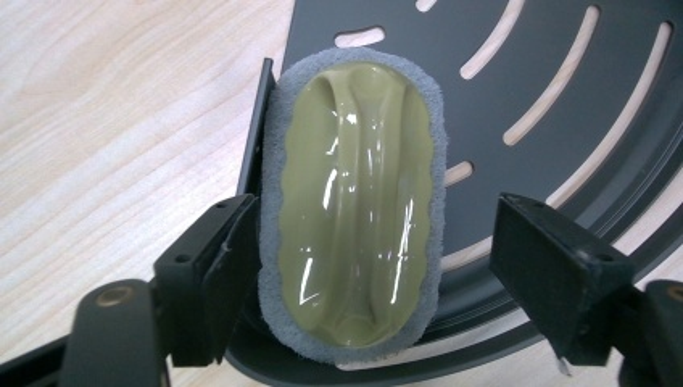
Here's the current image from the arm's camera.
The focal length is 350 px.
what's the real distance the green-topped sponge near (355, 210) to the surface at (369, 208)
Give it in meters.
0.006 meters
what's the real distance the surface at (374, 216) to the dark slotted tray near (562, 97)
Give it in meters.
0.128 meters
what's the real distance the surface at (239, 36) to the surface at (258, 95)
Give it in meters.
0.059 meters
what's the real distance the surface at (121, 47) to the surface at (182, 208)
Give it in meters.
0.084 meters
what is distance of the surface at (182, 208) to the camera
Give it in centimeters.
16.9 centimeters
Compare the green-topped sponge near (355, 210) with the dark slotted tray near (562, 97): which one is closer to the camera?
the green-topped sponge
